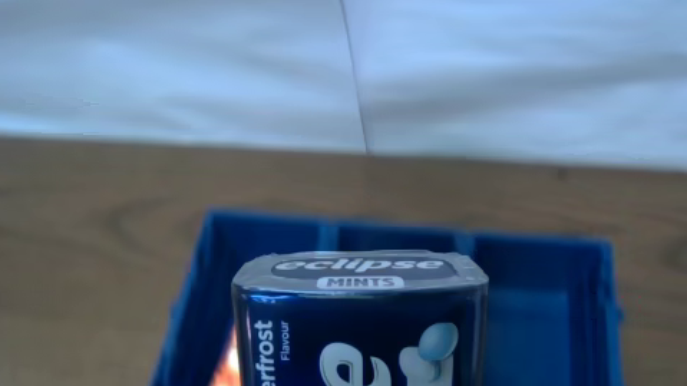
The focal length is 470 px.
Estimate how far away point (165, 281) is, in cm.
43.8
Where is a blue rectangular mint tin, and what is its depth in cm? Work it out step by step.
Pixel: (363, 320)
Opposite edges: (244, 382), (478, 382)
Apparent span = 478 - 244 = 234 px
Physical span ~ 3.6 cm
Depth = focal length * physical span / apparent span = 470 * 3.6 / 234 = 7.2 cm
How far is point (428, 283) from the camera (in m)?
0.071
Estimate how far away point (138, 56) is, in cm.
40.1
